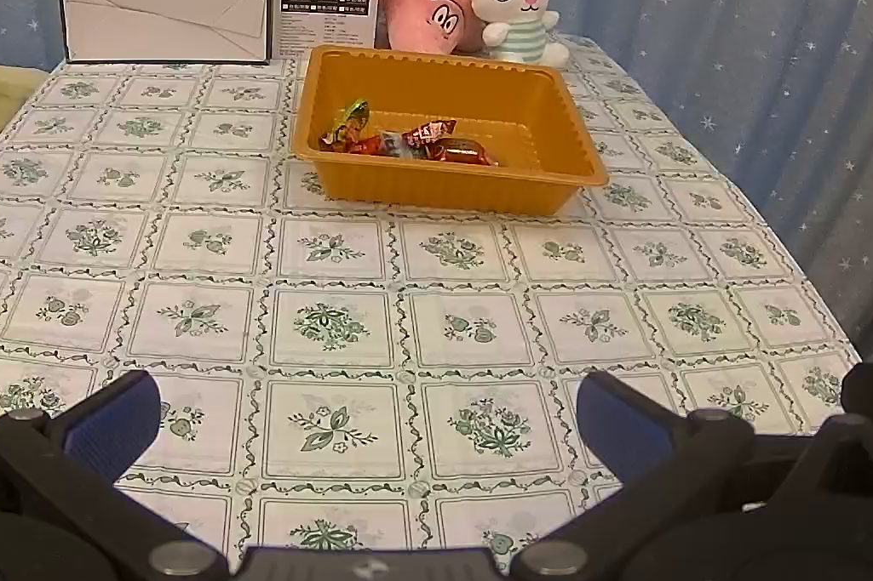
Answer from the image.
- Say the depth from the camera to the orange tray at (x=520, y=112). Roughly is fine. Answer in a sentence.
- The orange tray at (x=520, y=112) has a depth from the camera of 69 cm.
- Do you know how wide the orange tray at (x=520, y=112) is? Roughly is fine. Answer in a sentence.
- The true width of the orange tray at (x=520, y=112) is 27 cm.
